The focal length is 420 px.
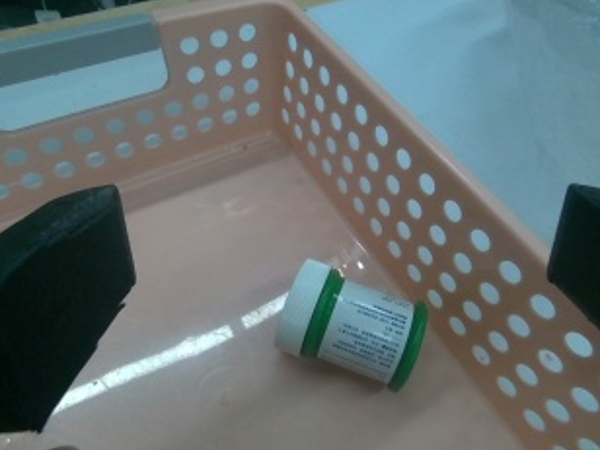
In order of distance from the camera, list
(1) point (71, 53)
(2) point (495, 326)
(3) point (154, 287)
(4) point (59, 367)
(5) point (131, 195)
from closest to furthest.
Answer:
(4) point (59, 367) < (2) point (495, 326) < (1) point (71, 53) < (3) point (154, 287) < (5) point (131, 195)

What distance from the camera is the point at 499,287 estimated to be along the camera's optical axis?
0.496ft

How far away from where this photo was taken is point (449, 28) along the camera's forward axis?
13.67 inches

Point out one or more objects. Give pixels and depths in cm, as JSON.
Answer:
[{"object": "small green-lidded jar", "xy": [351, 324], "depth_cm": 16.2}]

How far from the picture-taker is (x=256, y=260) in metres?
0.218

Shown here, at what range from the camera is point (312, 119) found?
0.730 feet

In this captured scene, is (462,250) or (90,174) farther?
(90,174)

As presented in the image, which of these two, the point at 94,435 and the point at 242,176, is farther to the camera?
the point at 242,176

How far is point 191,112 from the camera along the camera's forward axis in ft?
0.752

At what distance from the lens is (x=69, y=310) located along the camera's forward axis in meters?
0.066

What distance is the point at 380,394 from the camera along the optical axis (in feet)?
0.599

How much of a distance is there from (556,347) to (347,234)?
0.115m

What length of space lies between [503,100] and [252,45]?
188 mm

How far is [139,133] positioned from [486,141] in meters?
0.213

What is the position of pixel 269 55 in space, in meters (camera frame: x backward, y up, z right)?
(-0.227, 0.091, -0.016)

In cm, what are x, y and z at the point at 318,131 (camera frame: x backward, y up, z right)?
(-22.3, 4.9, 1.0)

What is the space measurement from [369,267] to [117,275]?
6.18 inches

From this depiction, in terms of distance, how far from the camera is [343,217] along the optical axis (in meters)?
0.232
